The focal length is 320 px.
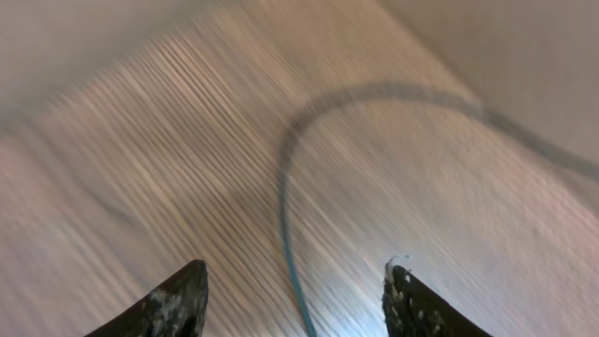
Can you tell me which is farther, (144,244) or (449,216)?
(449,216)

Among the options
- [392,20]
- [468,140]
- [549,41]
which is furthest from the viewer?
[392,20]

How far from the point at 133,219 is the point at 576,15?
28.3 centimetres

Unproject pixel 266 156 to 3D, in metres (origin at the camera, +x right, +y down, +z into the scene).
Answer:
(-0.022, -0.008, 0.220)

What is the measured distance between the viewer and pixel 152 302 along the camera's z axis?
67mm

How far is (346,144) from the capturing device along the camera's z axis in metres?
0.229

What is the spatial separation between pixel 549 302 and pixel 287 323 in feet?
0.572

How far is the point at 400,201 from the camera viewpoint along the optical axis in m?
0.221

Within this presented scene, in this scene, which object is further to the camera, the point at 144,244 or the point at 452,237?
the point at 452,237

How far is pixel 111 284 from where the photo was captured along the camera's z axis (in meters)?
0.189

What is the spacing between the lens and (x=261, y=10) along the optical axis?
0.252 m

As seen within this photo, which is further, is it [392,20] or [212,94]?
[392,20]

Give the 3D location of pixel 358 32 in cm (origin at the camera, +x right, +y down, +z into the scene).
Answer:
(4.7, -10.8, 25.6)

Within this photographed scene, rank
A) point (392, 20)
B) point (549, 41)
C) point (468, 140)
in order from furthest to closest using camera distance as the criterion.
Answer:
point (392, 20) > point (468, 140) > point (549, 41)

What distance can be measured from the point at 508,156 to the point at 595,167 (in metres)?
0.052

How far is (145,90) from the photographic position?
22.4 cm

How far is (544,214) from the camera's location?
0.754ft

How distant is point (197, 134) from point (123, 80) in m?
0.067

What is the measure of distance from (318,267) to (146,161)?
0.428ft

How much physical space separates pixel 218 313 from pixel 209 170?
87 mm

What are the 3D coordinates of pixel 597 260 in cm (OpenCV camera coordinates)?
(20.9, 6.5, 22.5)

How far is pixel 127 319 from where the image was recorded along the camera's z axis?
0.200 ft

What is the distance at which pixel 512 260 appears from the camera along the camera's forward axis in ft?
0.715
